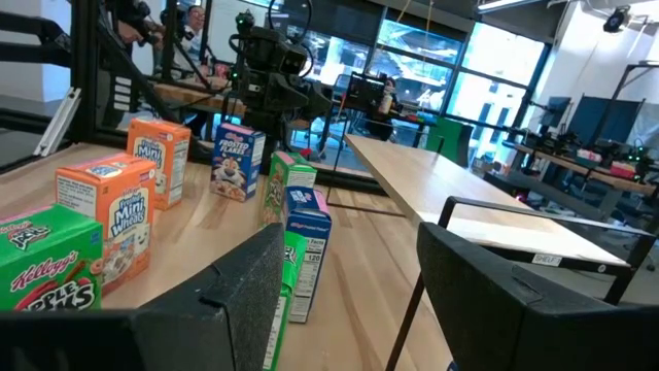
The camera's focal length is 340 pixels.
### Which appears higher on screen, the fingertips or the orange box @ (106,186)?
the orange box @ (106,186)

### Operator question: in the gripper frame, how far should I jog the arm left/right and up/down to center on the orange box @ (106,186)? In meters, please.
0.196 m to the left and 0.044 m down

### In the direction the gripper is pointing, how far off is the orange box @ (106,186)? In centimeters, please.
16.2 cm

